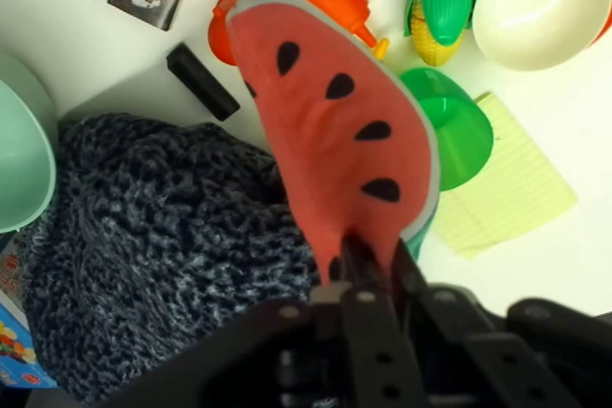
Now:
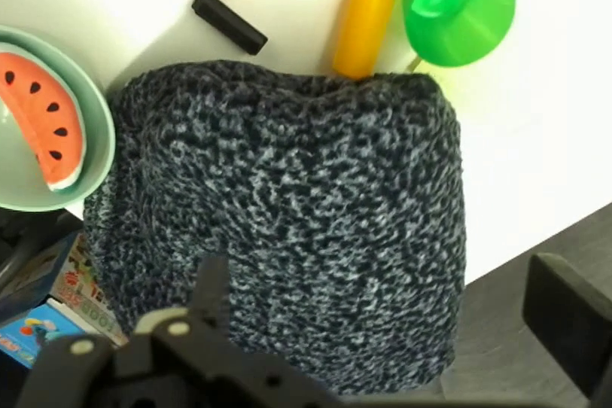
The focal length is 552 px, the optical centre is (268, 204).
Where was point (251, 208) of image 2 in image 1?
[172, 304]
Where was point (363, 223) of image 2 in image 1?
hidden
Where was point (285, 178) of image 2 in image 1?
[211, 288]
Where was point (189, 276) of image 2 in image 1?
[109, 330]
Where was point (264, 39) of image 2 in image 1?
[236, 107]
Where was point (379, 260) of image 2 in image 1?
hidden
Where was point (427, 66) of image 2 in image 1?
hidden
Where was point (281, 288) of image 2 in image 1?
hidden
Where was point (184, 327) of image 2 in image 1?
on the gripper
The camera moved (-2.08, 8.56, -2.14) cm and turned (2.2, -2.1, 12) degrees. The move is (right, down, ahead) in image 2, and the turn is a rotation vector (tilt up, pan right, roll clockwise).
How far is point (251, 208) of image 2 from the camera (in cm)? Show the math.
Match in image 1: (172, 304)
Lens distortion: small
Corrected for the turn = (172, 304) rotated by (-2.2, 2.1, -12) degrees = (217, 341)
Disparity in y = 341 - 208 = 133 px
Pixels from centre = 341 - 204 = 137 px
Depth = (focal length × move down - pixels from centre × move ahead) / disparity = (552 × 8.56 - 137 × (-2.14)) / 133 = (4725.12 - (-293.18)) / 133 = 5018.3 / 133 = 37.7 cm
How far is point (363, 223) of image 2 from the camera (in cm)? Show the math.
Match in image 1: hidden, so can't triangulate
Depth ≈ 37.7 cm
